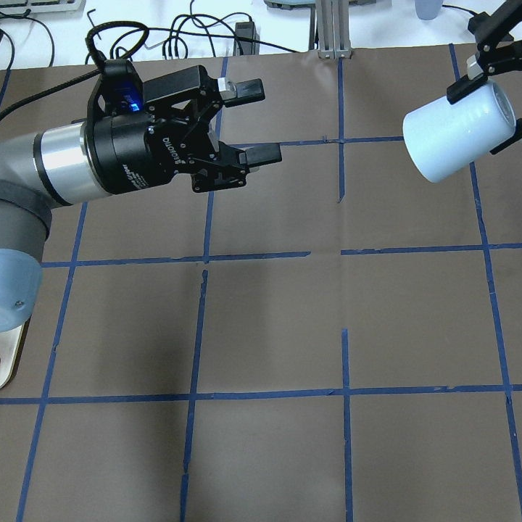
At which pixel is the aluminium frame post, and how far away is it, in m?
(333, 16), 0.971 m
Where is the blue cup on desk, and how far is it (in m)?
(425, 9), 1.177 m
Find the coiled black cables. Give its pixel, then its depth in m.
(238, 27), 1.213 m
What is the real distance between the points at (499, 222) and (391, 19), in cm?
62.2
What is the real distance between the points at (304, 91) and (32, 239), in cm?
69.9
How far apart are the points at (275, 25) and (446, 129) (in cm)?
93.5
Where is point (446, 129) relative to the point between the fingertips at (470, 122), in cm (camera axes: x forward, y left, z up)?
-2.4, 2.8, -1.3
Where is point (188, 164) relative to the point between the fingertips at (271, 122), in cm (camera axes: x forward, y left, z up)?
0.1, 8.4, -4.2
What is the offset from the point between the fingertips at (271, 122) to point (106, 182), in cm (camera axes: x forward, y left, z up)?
-2.2, 15.7, -6.3
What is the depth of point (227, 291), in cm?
86.5
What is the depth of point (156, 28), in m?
1.252
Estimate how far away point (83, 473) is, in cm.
75.9
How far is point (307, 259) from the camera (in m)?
0.881
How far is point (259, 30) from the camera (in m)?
1.221
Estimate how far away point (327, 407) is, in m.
0.776
